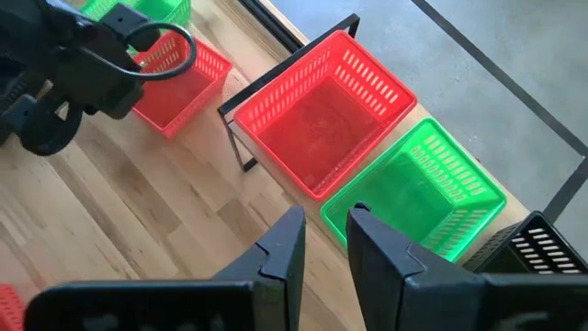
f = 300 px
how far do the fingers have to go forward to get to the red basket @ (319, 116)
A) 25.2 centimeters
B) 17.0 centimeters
A
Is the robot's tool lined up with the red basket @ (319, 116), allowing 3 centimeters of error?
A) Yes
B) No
A
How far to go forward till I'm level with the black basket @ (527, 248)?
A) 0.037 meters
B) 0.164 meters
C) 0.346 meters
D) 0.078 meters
B
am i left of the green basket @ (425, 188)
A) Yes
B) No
A
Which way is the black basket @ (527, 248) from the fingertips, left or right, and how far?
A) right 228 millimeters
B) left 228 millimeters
A
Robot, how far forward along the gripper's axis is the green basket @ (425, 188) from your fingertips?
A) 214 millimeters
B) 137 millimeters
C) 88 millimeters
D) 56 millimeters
A
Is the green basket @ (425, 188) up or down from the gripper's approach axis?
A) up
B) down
B
